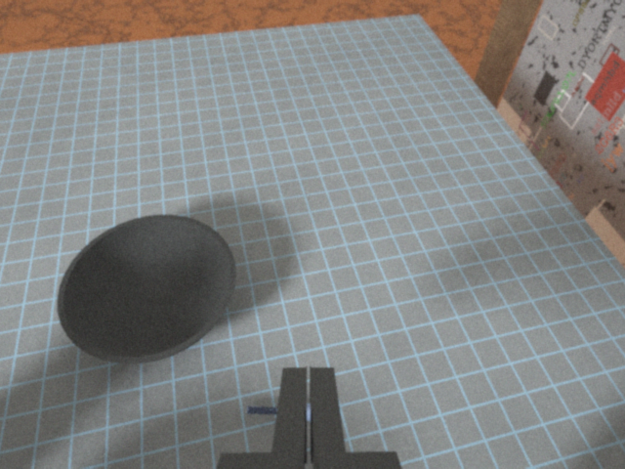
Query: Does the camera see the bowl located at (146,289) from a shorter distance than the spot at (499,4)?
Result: Yes
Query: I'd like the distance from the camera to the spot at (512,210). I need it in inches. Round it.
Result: 12
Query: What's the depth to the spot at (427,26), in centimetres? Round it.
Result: 45
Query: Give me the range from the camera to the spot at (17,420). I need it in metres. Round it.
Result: 0.21
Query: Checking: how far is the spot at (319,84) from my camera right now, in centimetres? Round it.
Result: 39
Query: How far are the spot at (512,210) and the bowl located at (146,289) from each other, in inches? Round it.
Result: 9
